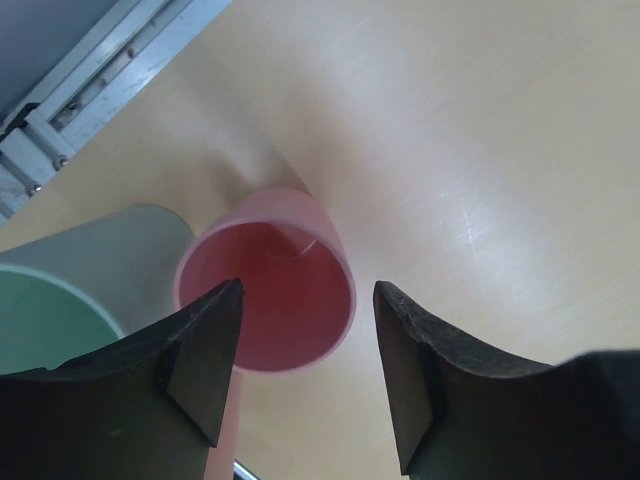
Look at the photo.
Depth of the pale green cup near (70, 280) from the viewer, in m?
Around 0.14 metres.

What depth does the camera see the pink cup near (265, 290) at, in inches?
Around 9 inches.

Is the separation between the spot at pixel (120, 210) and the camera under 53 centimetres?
yes

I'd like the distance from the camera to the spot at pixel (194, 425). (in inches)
That's 4 inches.

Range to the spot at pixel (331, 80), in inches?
Maybe 9 inches.

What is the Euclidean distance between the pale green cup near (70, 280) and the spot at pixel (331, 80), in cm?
Close to 17 centimetres.

